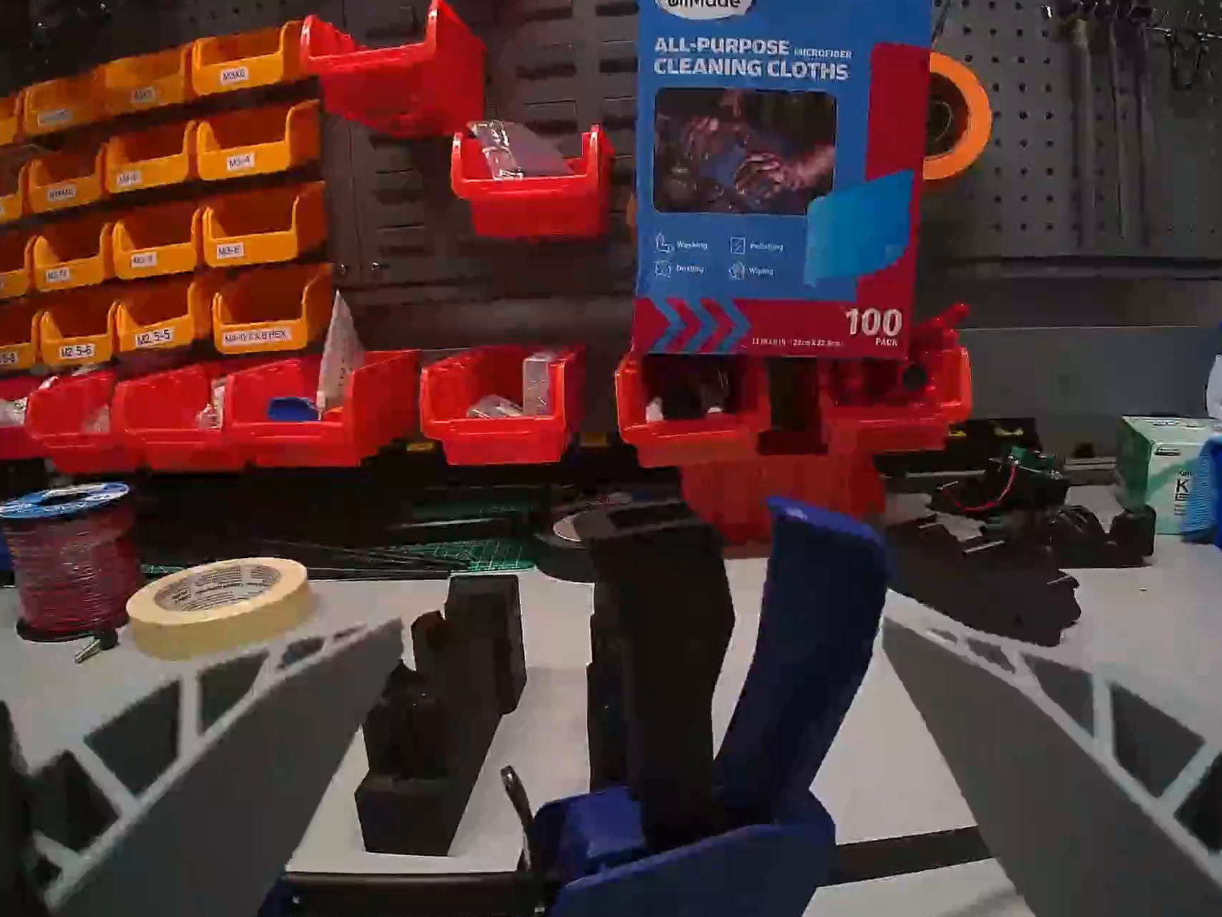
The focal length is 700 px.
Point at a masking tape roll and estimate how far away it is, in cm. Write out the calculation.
Position in the image: (177, 619)
Edge pixels: (130, 625), (309, 586)
Apparent span = sqrt((309 - 130)**2 + (625 - 586)**2) = 183 px
Actual span ~ 10.9 cm
Distance = focal length * actual span / apparent span = 700 * 10.9 / 183 = 41.7 cm
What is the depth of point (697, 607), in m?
0.14
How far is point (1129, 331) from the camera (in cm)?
59.4
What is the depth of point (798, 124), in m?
0.41
